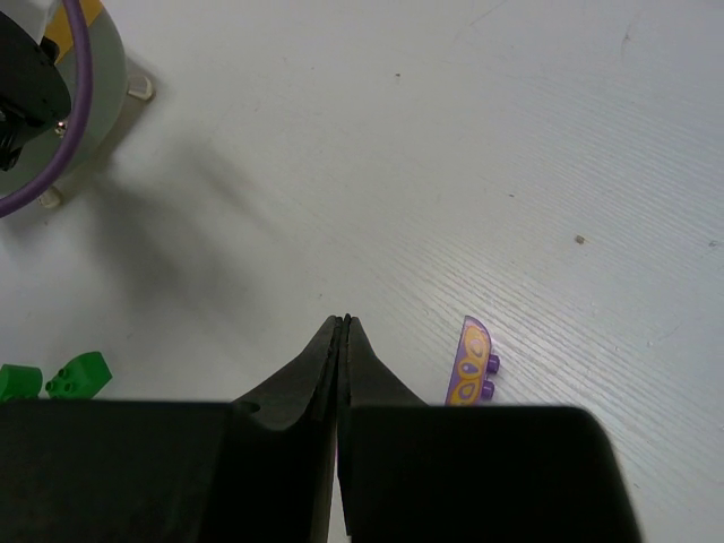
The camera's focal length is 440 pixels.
Q1. So is the point at (326, 257) further from the camera than 0.1 m, would you say? (yes/no)
A1. yes

Q2. Which one is closer up, the point at (149, 375) or the point at (445, 336)?
A2. the point at (445, 336)

Q3. Depth check: which is nearer the camera, the point at (673, 506) or the point at (499, 238)?
A3. the point at (673, 506)

Q4. Work out how far the point at (326, 257) is from the point at (445, 336).
A4. approximately 0.113 m

Q5. Next: depth of the point at (144, 389) minus depth of the point at (203, 487).
A5. approximately 0.343 m

